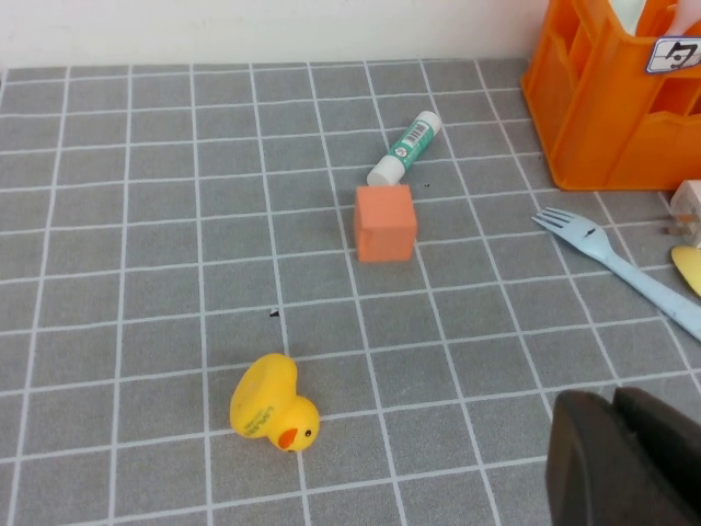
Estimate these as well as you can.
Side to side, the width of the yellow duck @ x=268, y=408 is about 2 inches.
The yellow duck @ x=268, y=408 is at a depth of 13 inches.
